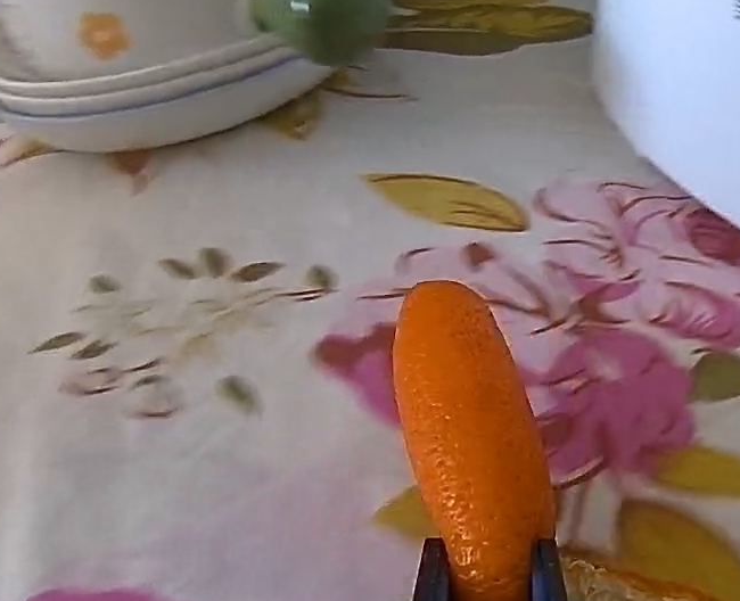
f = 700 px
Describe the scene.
A dark gripper holds an orange item with a dimpled, peel-like surface over a pale cloth printed with flowers and leaves. White dishes and a rounded green object sit at the upper left, and part of a large white object shows at the upper right.
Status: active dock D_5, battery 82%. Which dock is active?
The active dock is D_5.
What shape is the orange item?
It is long and rounded, with a smoothly curved top end.
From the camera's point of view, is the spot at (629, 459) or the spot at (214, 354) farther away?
The spot at (214, 354).
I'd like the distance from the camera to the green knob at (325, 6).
180 millimeters.
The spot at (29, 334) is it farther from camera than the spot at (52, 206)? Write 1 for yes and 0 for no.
0
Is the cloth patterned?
Yes, with flowers and leaves.
